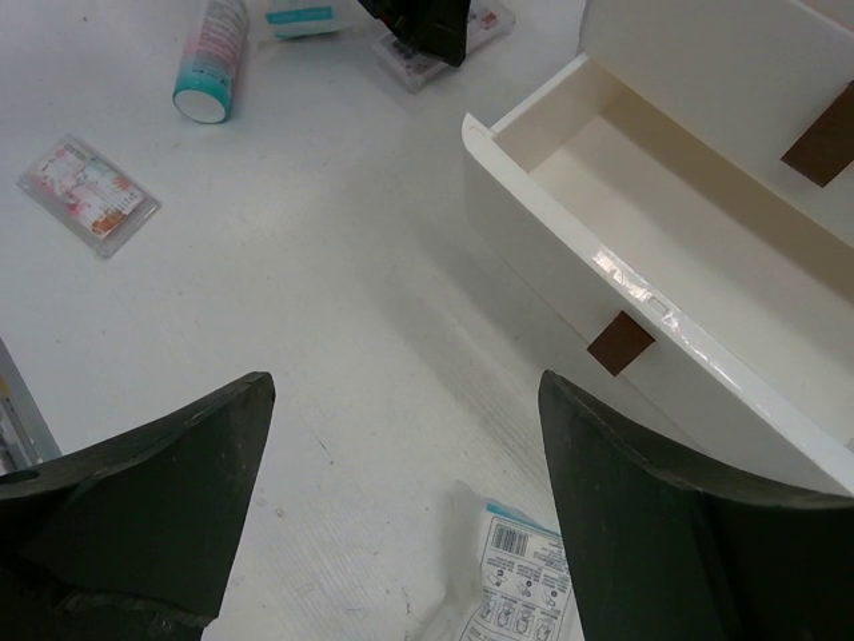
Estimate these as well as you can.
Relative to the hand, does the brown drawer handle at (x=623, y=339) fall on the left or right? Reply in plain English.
Relative to the gripper, the brown drawer handle at (x=623, y=339) is on the right.
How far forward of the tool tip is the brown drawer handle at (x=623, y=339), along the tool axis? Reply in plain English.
The fingertips would come level with the brown drawer handle at (x=623, y=339) after a forward move of 0.071 meters.
